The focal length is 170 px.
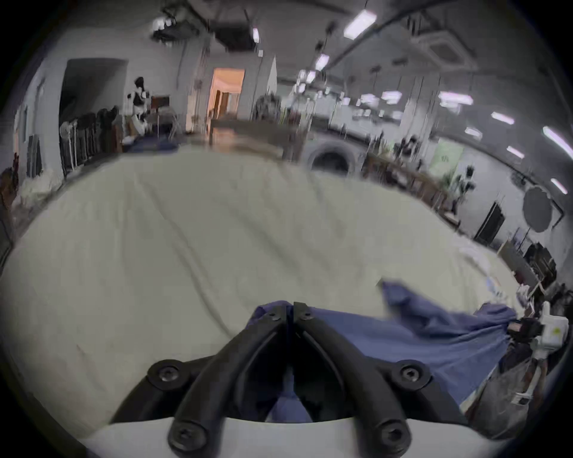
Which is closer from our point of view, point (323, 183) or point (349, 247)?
point (349, 247)

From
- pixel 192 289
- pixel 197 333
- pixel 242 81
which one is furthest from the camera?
pixel 242 81

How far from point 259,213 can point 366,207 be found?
1.692 ft

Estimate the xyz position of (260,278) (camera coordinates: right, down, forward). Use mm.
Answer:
(-45, 85, 284)

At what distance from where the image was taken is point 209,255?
0.288 meters

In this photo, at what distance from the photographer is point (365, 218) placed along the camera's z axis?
2.010 feet

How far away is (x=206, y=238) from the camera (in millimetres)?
317

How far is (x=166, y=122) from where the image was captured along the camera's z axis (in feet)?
11.490

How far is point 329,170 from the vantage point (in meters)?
1.496

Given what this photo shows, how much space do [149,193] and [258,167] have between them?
52.0 centimetres

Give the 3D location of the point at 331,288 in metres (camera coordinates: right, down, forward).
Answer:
(0.087, 0.114, 0.309)

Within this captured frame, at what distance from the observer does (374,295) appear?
316 mm

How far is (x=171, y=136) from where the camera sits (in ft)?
10.918

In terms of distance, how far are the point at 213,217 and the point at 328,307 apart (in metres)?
0.312

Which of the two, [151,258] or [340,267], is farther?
[340,267]

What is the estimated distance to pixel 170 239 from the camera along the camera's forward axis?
0.928 ft

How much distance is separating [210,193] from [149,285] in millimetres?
318

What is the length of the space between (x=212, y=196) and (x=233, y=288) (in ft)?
0.965

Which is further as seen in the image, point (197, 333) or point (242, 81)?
point (242, 81)

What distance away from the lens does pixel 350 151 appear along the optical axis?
1357 mm

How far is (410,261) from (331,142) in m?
1.211

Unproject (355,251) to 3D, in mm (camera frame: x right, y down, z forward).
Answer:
(184, 58, 426)

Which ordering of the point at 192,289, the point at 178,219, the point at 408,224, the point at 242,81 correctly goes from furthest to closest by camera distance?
the point at 242,81 → the point at 408,224 → the point at 178,219 → the point at 192,289
